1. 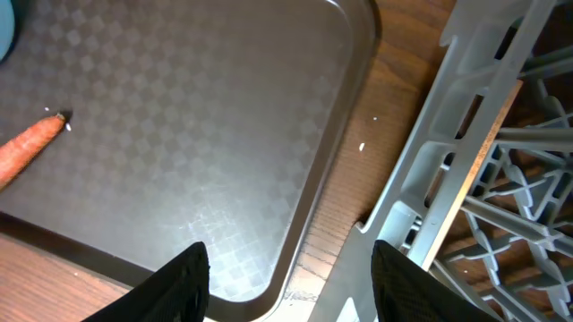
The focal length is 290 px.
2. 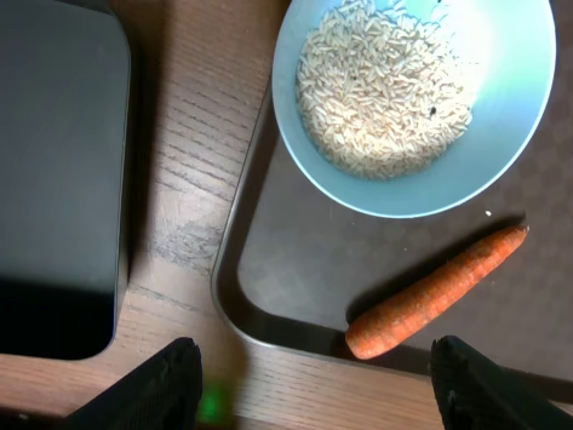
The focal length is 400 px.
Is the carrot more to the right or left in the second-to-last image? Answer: left
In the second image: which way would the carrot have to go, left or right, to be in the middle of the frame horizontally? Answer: left
